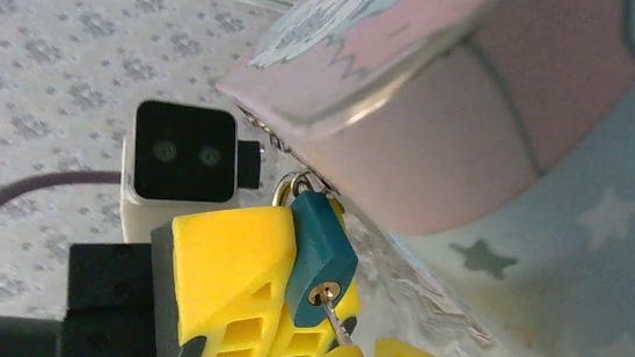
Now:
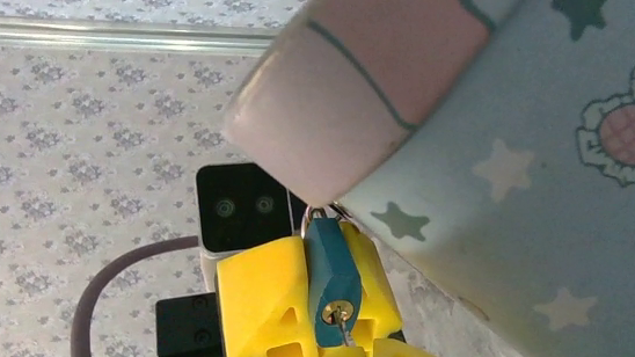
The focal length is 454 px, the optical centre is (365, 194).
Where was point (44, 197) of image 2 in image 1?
out of view
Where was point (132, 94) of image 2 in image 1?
[54, 2]
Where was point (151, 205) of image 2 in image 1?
[60, 131]
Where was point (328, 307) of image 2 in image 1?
moved
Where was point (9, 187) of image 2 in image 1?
out of view
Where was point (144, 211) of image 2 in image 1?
[51, 136]
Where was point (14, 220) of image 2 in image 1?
out of view
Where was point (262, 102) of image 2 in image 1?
moved
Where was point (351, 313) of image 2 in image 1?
moved
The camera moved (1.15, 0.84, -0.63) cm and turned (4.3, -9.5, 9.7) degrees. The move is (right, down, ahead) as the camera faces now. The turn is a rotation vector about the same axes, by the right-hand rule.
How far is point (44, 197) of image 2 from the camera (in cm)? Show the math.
In image 1: out of view, so can't triangulate
Depth by eye ≈ 70.7 cm
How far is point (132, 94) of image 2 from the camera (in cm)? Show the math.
In image 1: (54, 2)
Lens distortion: small
Without the rotation = (54, 2) rotated by (-4.3, 9.5, -9.7) degrees = (138, 99)
Parallax in x = 138 - 132 = 6 px, too small to triangulate
Depth by eye ≈ 76.4 cm
